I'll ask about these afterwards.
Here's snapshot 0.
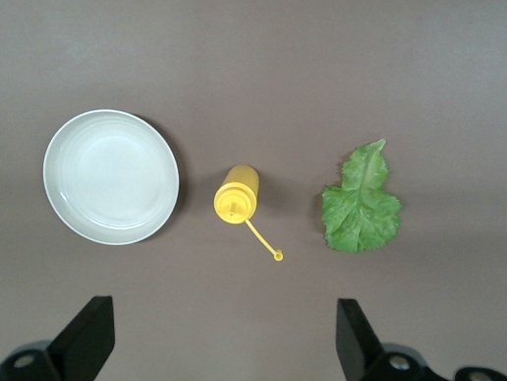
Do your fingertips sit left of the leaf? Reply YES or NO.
YES

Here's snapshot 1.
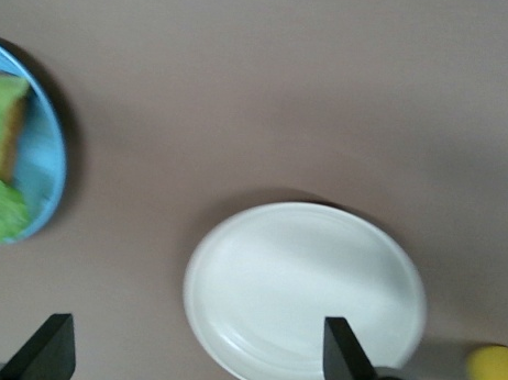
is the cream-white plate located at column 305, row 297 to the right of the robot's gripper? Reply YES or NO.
YES

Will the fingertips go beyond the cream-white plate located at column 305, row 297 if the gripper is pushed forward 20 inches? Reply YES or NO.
YES

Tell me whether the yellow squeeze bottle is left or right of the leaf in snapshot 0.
left

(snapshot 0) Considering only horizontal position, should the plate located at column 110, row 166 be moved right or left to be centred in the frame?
right

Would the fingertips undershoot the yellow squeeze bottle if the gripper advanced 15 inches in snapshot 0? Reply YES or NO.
NO

